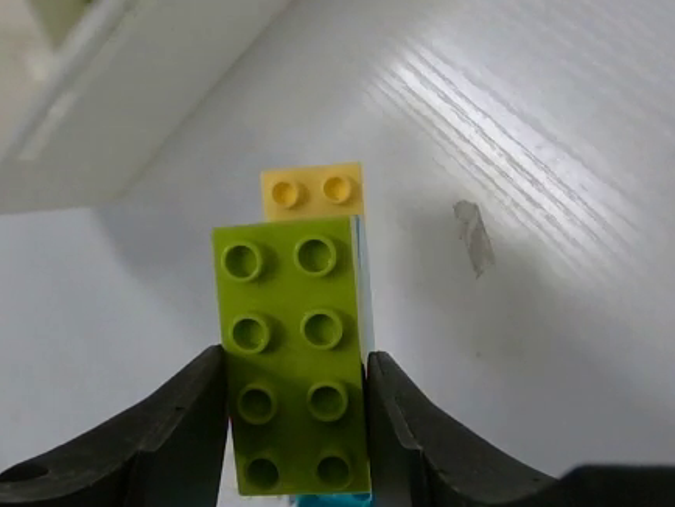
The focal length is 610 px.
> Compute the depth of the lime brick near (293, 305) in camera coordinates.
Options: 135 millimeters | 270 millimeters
135 millimeters
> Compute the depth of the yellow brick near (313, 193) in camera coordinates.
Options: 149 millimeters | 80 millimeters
149 millimeters
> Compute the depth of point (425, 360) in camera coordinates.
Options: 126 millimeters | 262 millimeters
262 millimeters
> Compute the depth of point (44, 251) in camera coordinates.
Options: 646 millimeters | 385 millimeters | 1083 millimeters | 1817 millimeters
385 millimeters
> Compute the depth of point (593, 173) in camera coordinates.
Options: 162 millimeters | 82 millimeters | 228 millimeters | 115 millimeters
228 millimeters
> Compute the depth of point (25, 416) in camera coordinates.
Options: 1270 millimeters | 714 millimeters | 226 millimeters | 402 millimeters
402 millimeters
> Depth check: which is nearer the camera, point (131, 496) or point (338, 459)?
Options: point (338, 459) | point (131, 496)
point (131, 496)
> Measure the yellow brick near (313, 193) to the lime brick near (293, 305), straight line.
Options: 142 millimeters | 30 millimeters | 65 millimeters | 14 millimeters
30 millimeters
